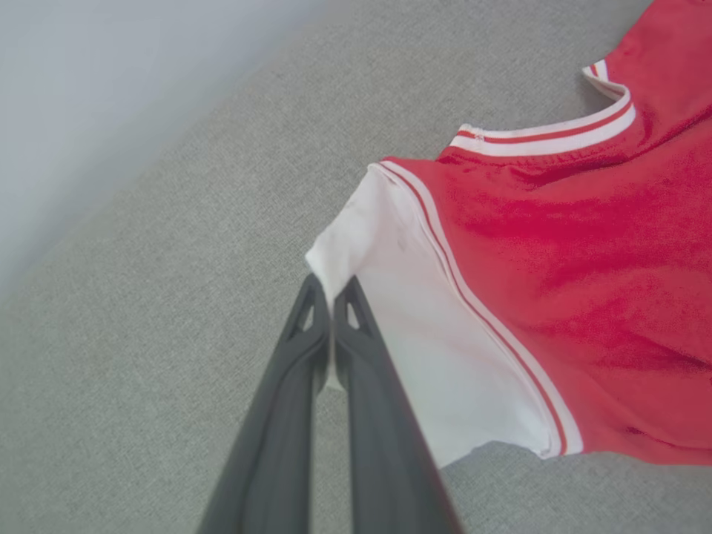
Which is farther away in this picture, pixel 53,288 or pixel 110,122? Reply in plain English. Pixel 110,122 sits farther back.
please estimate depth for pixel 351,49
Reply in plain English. Somewhere near 28.9 centimetres.
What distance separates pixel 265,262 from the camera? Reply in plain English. About 24.7 centimetres from the camera.
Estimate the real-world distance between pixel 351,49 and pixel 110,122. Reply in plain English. Close to 30.4 centimetres.
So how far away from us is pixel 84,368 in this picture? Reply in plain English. Looks like 25.7 centimetres.
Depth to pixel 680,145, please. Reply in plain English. About 19.4 centimetres from the camera.
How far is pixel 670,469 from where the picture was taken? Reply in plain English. Roughly 18.4 centimetres.
